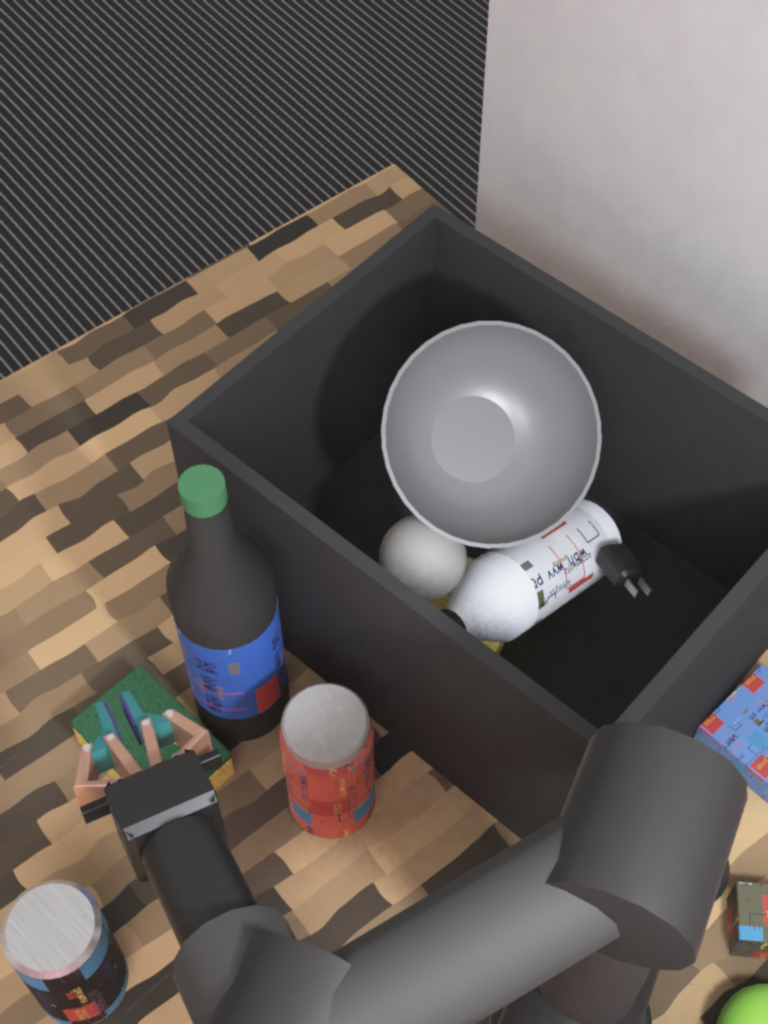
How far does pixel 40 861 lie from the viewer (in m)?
1.091

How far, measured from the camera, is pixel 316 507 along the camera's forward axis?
4.164 ft

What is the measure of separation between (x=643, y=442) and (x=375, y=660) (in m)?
0.291

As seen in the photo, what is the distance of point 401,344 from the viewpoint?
1.248 meters

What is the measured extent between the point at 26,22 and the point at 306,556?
2011mm

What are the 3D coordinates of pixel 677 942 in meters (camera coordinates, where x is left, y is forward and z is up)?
(-0.139, 0.680, -0.204)

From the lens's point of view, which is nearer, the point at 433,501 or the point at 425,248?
the point at 433,501

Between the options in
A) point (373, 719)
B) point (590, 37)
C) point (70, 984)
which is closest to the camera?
point (70, 984)

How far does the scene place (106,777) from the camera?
1.130 m

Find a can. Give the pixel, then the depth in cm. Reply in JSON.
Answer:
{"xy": [65, 952], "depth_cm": 93.0}

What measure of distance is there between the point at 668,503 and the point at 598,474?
0.073m

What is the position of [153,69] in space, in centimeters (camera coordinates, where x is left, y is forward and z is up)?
(41.9, 261.5, 80.4)

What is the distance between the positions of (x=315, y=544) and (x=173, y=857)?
289mm

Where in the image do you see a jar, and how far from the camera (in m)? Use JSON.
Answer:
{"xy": [328, 760], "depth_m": 0.985}

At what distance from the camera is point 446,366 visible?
1.097 metres

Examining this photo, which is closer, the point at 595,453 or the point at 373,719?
the point at 595,453

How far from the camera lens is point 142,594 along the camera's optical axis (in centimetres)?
122.4

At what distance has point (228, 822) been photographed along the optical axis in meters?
1.108

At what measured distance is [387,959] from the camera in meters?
0.688
